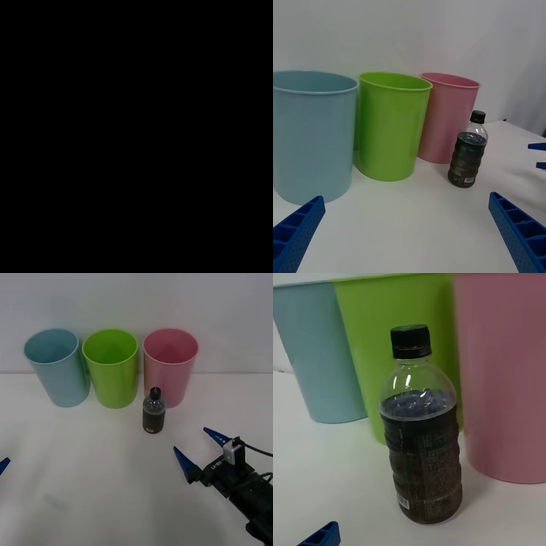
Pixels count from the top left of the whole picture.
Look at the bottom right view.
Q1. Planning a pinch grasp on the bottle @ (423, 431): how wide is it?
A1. ~6.3cm

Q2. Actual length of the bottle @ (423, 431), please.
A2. ~18.3cm

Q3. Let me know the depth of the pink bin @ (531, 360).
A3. ~25.1cm

